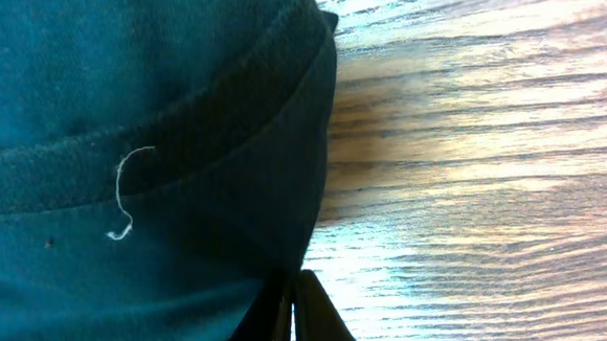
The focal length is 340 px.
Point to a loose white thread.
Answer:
(117, 187)

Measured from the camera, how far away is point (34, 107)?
101 millimetres

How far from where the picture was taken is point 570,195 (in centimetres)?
10.9

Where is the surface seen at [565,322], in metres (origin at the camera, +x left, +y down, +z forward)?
(-0.091, 0.053, 0.121)

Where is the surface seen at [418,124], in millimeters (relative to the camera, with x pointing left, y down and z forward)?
(-35, -14, 105)

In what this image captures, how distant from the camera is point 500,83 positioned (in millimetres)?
101

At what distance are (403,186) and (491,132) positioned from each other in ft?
0.101

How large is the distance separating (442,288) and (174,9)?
12.4 cm

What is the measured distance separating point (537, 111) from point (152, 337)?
147 millimetres

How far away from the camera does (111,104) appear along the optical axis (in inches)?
3.94

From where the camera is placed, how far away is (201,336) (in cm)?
11.9

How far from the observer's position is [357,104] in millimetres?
104

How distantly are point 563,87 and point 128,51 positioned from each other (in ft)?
0.420

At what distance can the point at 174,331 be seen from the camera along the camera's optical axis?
0.390 feet

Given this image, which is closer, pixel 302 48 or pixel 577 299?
pixel 302 48

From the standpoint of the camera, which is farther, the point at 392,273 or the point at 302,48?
the point at 392,273

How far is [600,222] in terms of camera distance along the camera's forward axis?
0.364 ft
